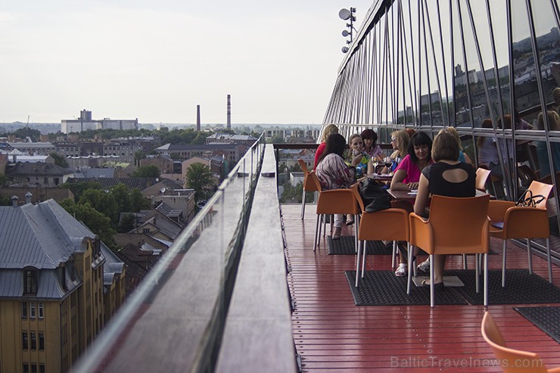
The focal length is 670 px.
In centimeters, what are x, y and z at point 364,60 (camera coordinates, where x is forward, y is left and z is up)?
(2153, -269, 404)

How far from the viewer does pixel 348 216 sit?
899 cm

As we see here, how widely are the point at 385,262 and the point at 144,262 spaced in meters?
37.8

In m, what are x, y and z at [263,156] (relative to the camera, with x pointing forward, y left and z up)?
(12.29, 0.30, 0.55)

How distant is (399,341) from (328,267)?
7.18 feet

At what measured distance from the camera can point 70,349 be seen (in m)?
46.4

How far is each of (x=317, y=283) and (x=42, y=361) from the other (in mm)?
49779

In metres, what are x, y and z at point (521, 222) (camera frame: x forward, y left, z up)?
(5.51, -1.97, -0.30)

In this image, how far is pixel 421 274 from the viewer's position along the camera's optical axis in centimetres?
603

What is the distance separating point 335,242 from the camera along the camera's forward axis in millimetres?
7680

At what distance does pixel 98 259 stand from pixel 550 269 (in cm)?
4985

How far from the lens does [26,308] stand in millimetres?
50562

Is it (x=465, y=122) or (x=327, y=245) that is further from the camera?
(x=465, y=122)

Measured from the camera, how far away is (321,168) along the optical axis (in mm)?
7664

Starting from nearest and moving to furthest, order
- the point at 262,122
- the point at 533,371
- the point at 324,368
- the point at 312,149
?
the point at 533,371 → the point at 324,368 → the point at 312,149 → the point at 262,122

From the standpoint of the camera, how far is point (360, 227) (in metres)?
5.56

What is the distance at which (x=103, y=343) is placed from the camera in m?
0.97

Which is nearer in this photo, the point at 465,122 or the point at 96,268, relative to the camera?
the point at 465,122

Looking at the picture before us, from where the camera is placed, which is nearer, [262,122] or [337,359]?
[337,359]

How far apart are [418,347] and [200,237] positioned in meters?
2.51

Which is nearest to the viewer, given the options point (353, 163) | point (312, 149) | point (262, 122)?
point (353, 163)

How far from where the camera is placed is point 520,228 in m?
5.51

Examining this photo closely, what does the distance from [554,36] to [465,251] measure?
254 cm
